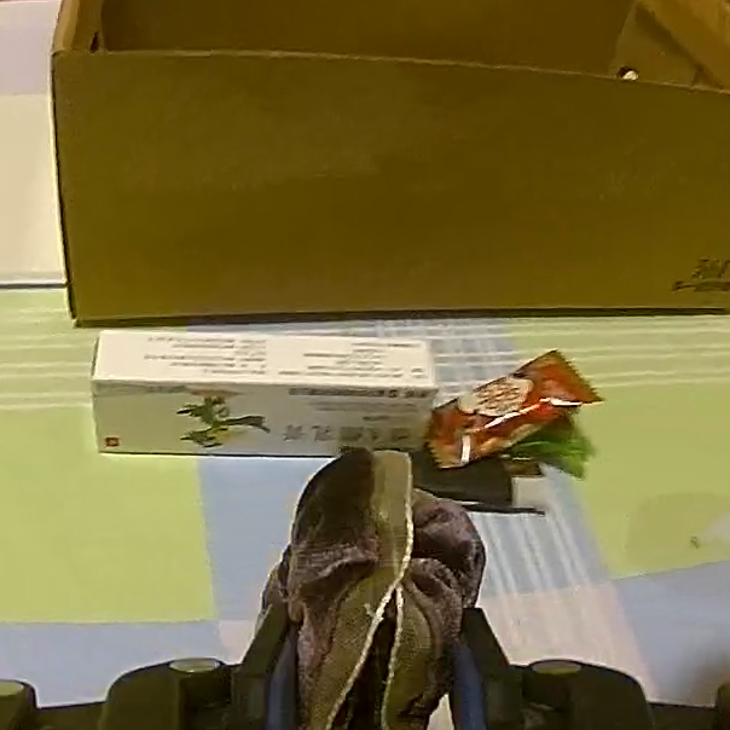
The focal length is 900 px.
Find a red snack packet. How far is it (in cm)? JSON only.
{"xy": [500, 412], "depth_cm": 34.9}
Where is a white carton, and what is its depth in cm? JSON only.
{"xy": [172, 390], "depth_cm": 31.8}
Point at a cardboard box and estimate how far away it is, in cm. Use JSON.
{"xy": [319, 102], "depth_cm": 31.6}
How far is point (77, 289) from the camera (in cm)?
36.2
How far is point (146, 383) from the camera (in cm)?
31.4
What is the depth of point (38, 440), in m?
0.332
